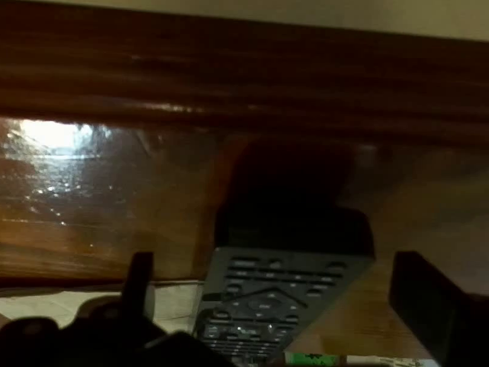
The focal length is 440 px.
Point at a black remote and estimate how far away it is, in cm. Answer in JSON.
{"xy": [288, 260], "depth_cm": 15.1}
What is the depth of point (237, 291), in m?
0.175
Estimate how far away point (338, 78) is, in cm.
13.4
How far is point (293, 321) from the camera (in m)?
0.198
